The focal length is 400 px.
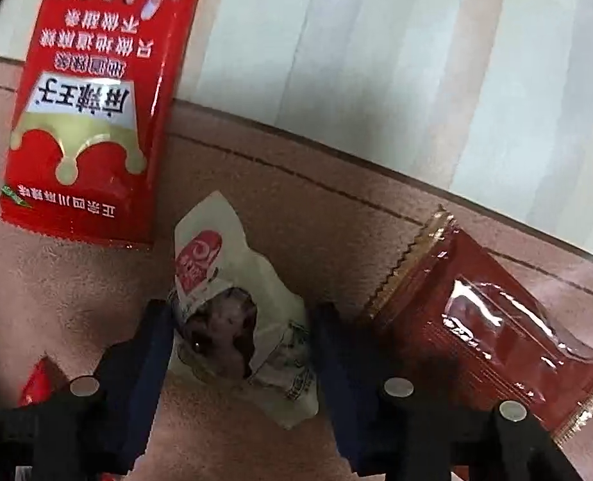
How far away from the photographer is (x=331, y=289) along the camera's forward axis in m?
0.125

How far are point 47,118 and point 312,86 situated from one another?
0.089 meters

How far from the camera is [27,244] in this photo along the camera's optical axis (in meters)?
0.131

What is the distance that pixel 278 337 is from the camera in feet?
0.365

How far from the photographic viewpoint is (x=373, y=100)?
4.30 inches

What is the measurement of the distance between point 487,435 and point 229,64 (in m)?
0.119

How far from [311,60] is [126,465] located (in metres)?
0.112

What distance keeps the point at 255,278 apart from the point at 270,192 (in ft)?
0.089

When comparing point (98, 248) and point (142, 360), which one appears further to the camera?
point (98, 248)

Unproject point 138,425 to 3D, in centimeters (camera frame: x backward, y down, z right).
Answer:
(-7.2, 4.0, -3.1)

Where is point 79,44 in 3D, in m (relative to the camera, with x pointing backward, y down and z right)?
(-0.105, -0.065, -0.071)

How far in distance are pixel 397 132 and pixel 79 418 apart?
108 millimetres

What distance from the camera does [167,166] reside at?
121 millimetres

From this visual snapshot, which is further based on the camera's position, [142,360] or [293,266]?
[293,266]

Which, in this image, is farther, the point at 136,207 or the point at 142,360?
the point at 136,207

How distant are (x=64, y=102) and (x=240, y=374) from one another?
105mm

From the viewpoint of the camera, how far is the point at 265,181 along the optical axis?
0.120 m

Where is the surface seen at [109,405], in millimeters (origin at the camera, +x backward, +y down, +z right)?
(-71, 35, -37)

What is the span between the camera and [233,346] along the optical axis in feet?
0.361

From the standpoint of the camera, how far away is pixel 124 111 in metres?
0.111

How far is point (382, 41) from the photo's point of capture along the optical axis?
104 millimetres
